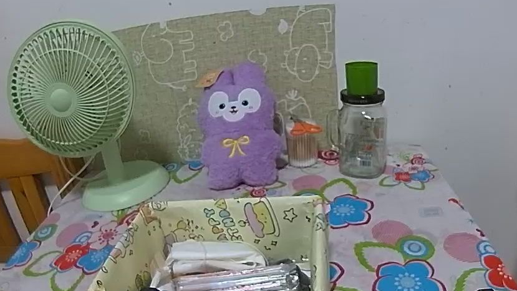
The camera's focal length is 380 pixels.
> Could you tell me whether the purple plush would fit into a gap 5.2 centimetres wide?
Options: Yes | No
No
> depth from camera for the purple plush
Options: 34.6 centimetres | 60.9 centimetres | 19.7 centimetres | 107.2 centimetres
60.9 centimetres
